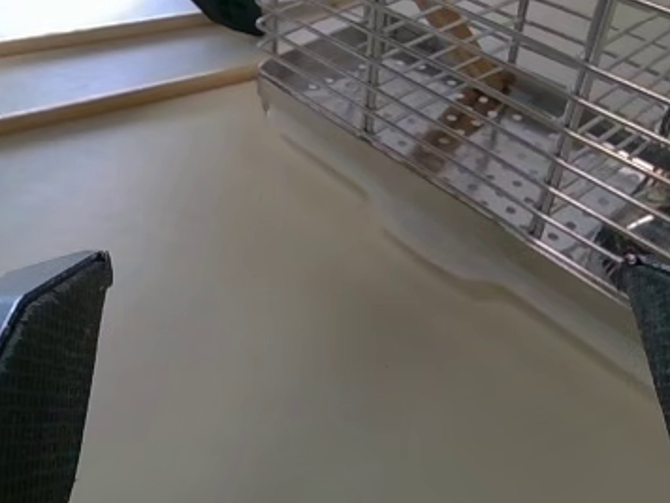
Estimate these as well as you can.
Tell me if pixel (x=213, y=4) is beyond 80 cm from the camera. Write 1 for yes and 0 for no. 0
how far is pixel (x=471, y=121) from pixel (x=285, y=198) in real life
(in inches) 3.4 in
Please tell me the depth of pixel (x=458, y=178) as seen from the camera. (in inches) 11.4 in
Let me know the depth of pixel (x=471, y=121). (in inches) 12.3 in
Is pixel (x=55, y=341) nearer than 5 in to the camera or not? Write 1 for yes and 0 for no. 1
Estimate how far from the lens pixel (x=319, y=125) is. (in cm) 31.5 cm
